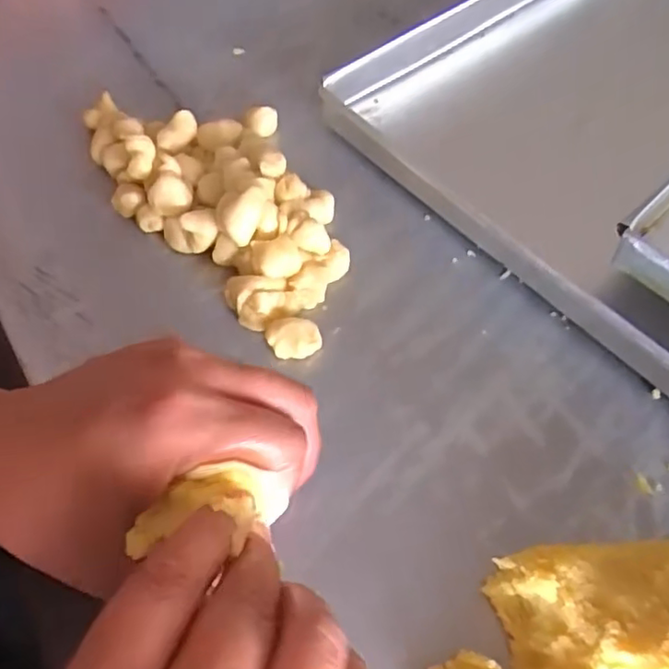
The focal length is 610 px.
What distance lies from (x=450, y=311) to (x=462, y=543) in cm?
12.4

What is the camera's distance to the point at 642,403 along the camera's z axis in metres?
0.308

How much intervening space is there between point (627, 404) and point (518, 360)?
5.7 cm

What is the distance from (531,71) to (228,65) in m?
0.232

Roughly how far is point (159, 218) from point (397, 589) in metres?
0.228

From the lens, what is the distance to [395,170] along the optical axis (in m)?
0.365

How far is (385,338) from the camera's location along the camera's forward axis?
12.87 inches

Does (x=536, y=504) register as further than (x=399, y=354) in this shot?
No

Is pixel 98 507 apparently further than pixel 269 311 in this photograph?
No

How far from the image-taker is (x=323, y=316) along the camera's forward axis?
0.330 meters

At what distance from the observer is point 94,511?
21.3 centimetres

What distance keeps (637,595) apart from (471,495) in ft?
0.262

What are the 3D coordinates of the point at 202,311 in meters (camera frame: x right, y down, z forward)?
(-0.072, -0.013, 0.332)

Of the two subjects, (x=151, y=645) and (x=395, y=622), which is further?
(x=395, y=622)

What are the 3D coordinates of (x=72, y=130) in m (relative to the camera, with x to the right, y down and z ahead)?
(-0.166, -0.129, 0.387)

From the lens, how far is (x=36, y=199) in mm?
370

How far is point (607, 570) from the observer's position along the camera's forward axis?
0.753ft

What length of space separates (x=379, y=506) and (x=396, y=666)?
64 mm

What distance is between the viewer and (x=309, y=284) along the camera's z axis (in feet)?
1.066

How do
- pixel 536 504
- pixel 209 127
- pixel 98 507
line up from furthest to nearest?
pixel 209 127
pixel 536 504
pixel 98 507

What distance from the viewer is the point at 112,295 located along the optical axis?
333 mm

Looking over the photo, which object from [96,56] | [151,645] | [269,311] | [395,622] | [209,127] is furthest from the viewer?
[96,56]

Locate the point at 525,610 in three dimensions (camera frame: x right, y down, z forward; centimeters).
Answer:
(7.7, 11.1, 24.7)
